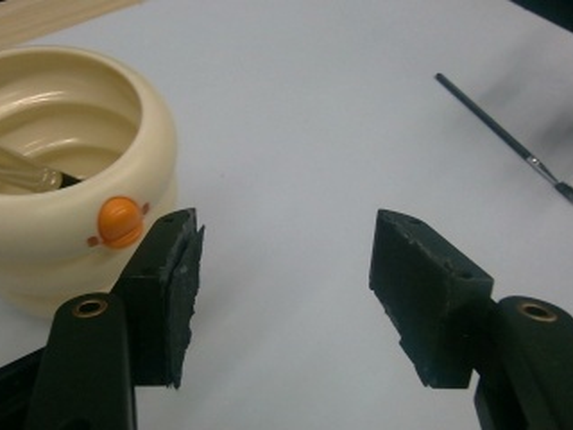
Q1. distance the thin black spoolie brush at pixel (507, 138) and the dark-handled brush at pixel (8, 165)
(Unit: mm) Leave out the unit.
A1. 372

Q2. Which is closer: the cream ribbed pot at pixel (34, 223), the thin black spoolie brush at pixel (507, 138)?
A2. cream ribbed pot

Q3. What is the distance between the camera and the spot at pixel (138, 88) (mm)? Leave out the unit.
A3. 158

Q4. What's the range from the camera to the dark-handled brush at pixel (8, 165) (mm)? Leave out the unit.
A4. 138

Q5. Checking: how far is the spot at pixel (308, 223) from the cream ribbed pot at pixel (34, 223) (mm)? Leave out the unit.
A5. 172

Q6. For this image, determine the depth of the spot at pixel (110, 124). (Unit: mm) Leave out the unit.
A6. 198

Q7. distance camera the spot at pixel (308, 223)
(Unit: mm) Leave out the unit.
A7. 262

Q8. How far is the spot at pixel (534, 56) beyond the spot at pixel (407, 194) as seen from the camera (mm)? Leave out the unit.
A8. 153

